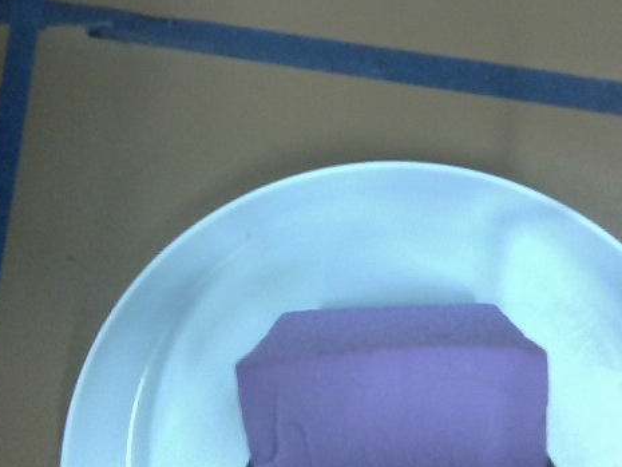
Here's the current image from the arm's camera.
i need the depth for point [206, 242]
~186 mm
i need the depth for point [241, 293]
~192 mm
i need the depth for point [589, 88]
~180 mm
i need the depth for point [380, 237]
~184 mm
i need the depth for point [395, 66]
~188 mm
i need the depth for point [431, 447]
~124 mm
